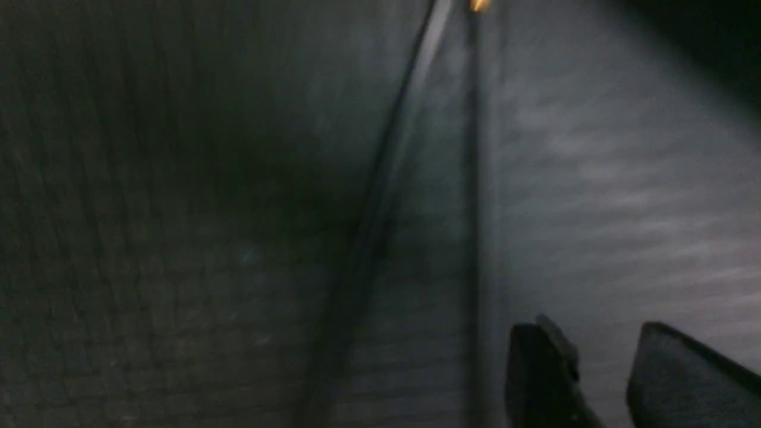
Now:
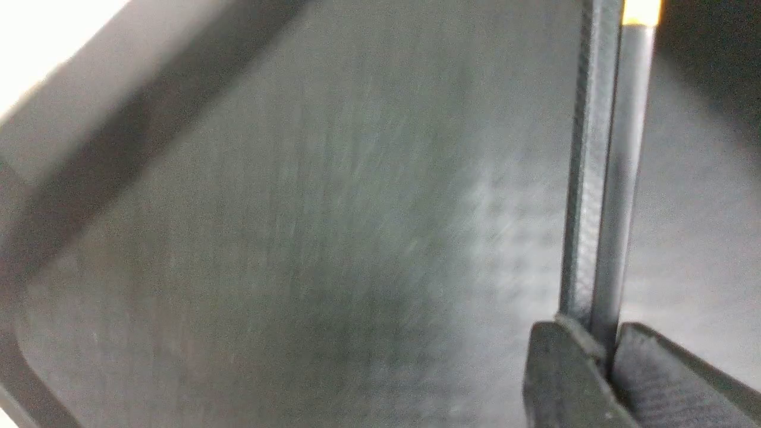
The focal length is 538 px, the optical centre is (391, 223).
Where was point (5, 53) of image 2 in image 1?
out of view
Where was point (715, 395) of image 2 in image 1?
on the gripper
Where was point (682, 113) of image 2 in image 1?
out of view
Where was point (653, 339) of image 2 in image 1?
on the gripper
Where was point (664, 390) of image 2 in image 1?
on the gripper
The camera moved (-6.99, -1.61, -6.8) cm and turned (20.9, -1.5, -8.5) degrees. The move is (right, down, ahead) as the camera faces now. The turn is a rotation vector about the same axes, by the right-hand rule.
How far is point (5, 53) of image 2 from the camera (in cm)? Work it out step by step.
Match in image 1: out of view, so can't triangulate
Estimated depth ≈ 23.8 cm
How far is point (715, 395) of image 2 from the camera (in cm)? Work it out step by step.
Match in image 1: it moves with the camera, so can't triangulate
Estimated depth ≈ 8.0 cm
